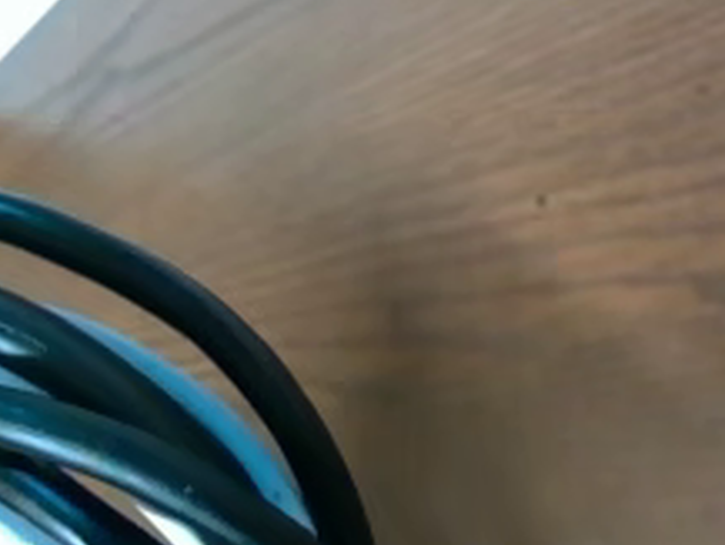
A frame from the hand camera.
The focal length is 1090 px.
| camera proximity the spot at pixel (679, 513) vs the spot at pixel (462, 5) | the spot at pixel (679, 513) |
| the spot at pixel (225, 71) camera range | 57.4 cm |
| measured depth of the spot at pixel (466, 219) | 40.1 cm |
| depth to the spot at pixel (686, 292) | 31.8 cm |
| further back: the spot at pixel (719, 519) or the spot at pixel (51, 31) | the spot at pixel (51, 31) |
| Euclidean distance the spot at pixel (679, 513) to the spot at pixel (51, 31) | 63.4 cm |
